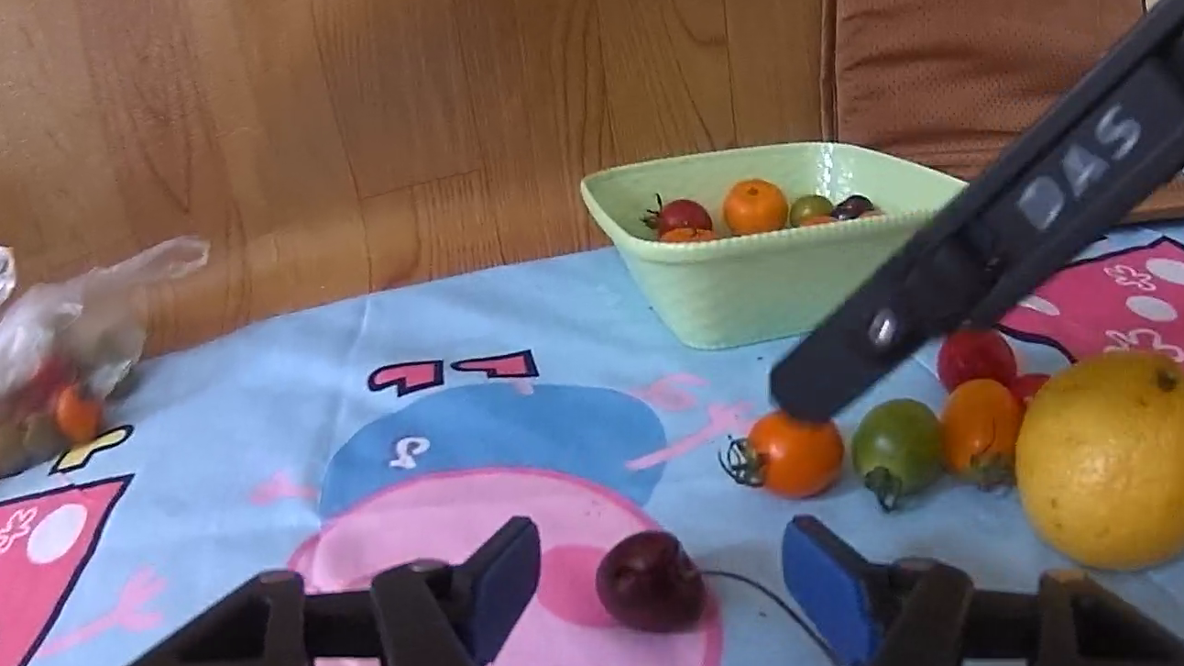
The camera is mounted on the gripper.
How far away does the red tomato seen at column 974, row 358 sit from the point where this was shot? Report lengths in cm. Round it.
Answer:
23
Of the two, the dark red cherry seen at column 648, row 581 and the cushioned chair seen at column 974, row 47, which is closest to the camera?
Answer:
dark red cherry
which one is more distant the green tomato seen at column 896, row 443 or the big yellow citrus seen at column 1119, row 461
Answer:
green tomato
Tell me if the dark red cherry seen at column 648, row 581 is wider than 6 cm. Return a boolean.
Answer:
false
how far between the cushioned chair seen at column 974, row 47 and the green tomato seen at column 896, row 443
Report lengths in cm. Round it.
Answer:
42
